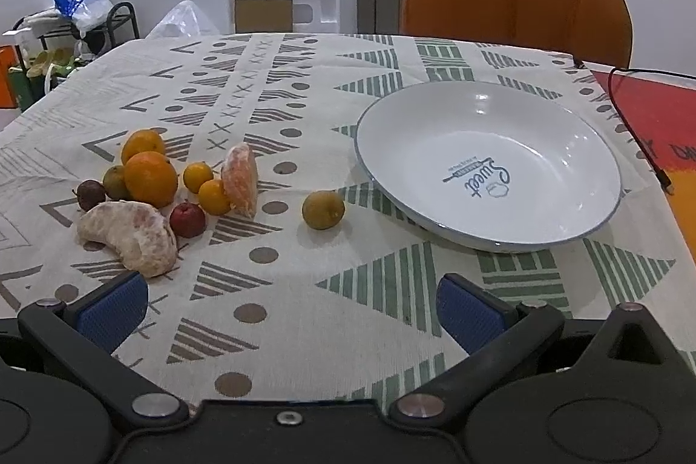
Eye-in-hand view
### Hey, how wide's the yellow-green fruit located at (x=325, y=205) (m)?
0.028 m

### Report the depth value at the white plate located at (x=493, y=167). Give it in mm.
335 mm

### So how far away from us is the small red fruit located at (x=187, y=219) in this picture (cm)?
29.9 cm

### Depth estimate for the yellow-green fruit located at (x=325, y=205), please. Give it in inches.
11.6 in

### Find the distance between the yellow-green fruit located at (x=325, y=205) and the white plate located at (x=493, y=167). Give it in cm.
14.7 cm

